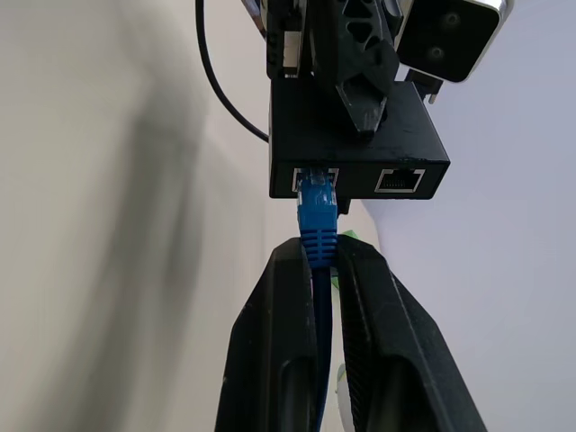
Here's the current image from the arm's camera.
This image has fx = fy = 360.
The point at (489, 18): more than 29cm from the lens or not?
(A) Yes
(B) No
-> (B)
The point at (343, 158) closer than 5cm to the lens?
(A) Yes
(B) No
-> (B)
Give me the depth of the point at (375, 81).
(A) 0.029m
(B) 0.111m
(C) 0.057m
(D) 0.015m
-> (B)
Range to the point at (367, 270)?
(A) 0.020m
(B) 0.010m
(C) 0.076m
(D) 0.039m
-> (C)
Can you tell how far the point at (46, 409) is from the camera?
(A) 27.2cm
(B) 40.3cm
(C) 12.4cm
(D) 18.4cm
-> (C)
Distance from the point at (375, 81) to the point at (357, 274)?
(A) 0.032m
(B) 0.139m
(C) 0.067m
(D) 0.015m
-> (C)
